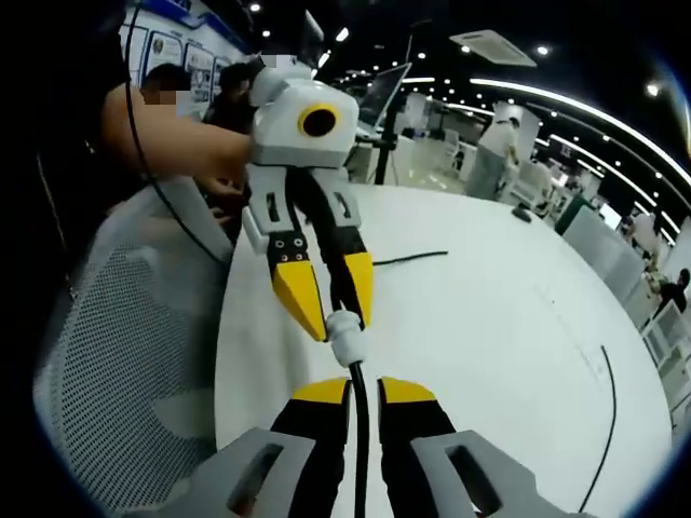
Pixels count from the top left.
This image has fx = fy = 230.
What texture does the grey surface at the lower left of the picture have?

It has a mesh-like texture with many tiny holes.

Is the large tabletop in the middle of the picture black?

No, the tabletop is white.

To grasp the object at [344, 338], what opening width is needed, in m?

0.019 m

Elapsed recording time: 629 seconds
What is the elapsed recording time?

The elapsed recording time is 629 seconds.

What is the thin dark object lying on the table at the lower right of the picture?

A black cable

